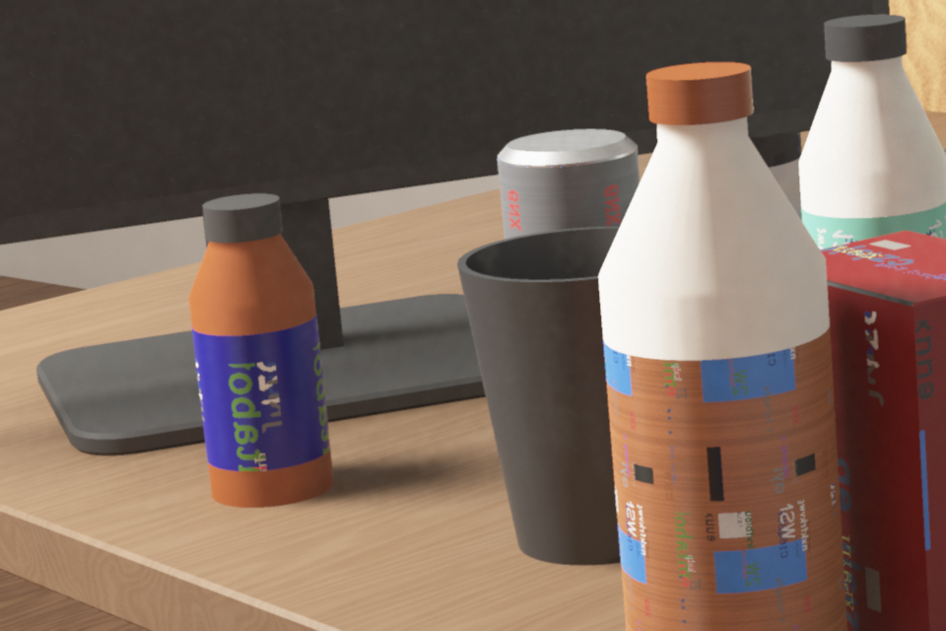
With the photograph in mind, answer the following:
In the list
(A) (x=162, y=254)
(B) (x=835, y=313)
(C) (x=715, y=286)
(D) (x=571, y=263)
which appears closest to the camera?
(C) (x=715, y=286)

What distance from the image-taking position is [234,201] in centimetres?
102.6

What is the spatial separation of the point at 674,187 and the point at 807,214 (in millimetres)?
245

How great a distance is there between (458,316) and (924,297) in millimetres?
516

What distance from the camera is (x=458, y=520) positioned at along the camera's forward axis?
3.253 feet

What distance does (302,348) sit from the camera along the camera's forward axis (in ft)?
3.353

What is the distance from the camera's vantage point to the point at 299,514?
101.6cm

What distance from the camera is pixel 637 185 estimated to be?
3.252ft

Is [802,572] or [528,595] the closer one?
[802,572]

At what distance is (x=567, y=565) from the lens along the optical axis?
931 mm

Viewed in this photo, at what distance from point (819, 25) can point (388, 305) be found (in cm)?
25.0

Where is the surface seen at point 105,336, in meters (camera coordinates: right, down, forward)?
(-0.186, 0.011, 1.331)

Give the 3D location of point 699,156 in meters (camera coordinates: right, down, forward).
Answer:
(0.064, -0.045, 0.750)

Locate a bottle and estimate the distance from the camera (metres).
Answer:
[720, 381], 0.745 metres

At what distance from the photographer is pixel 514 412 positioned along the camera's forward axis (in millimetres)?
919

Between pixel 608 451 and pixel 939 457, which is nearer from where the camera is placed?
pixel 939 457

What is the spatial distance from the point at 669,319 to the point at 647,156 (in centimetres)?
94.4

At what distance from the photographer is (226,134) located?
1181 millimetres
